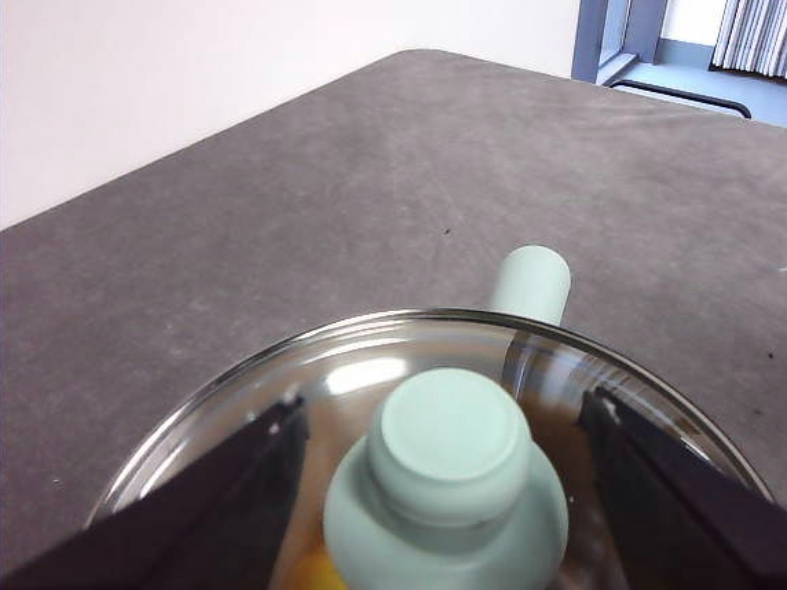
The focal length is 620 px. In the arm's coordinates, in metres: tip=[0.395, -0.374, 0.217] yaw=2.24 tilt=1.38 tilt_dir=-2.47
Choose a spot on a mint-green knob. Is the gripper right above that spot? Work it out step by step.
Mint-green knob: at (445, 460)
Where the gripper would land: (452, 410)
Error right in the picture: about -0.001 m
Error up in the picture: about -0.014 m
Picture right, in the arm's axes = (cos(yaw), sin(yaw)) = (cos(2.24), sin(2.24)) = (-0.620, 0.784)
Picture up, in the arm's axes = (-sin(yaw), cos(yaw)) = (-0.784, -0.620)
Move = error right * picture right + error up * picture up = -0.001 * (-0.620, 0.784) + (-0.014) * (-0.784, -0.620) = (0.012, 0.008) m
Goal = tip + move = (0.395, -0.374) + (0.012, 0.008) = (0.407, -0.366) m
Distance to move = sqrt(0.012^2 + 0.008^2) = 0.014 m
Lined up (within 0.02 m)? 0.014 < 0.02, so yes
